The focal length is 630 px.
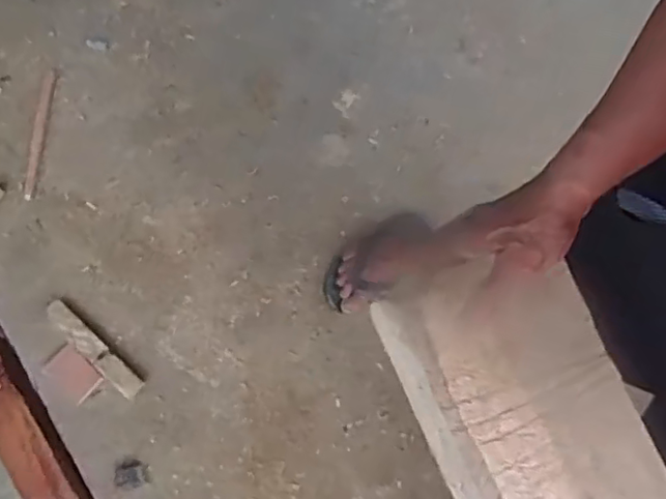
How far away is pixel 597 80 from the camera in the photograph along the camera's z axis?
1.448m

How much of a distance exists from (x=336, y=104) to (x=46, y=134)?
0.617 metres

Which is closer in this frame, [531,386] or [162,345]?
[531,386]

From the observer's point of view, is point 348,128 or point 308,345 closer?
point 308,345

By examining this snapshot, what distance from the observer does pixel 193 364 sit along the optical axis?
3.835 ft

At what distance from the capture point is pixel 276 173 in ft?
4.297

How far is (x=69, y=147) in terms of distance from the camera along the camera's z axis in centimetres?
128.8

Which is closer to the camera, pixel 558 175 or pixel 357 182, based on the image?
pixel 558 175

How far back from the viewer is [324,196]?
1.300 metres

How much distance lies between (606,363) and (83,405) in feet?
2.981

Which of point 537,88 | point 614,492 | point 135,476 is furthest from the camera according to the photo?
point 537,88

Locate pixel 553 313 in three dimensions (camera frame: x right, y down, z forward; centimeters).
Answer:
(17.6, 5.3, 53.5)

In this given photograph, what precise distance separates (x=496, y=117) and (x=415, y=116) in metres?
0.159

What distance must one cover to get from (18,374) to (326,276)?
0.680 metres

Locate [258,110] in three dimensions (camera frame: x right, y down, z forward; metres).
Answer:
(-0.162, -0.296, 1.358)

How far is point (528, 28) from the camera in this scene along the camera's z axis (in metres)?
1.483

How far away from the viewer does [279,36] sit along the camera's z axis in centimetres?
143.2

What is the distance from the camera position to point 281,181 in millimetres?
1304

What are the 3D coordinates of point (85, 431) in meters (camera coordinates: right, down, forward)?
(-0.452, 0.332, 1.096)

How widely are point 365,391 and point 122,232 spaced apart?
0.572m

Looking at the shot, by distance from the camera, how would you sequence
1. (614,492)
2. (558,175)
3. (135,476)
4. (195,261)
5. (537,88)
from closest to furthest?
(558,175)
(614,492)
(135,476)
(195,261)
(537,88)

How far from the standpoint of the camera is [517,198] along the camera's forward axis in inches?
18.89

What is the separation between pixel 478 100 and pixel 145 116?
0.697m
